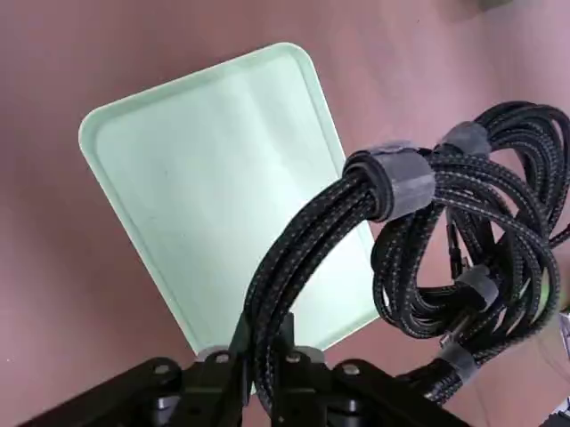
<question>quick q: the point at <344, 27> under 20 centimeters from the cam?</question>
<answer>No.</answer>
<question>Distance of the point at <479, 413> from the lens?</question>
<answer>59.4 centimeters.</answer>
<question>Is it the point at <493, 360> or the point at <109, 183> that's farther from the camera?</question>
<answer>The point at <493, 360>.</answer>
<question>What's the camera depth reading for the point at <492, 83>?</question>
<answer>50.0 centimeters.</answer>
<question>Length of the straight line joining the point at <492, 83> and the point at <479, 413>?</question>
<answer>54.6 centimeters.</answer>
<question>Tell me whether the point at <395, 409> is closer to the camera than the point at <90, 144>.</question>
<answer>Yes.</answer>
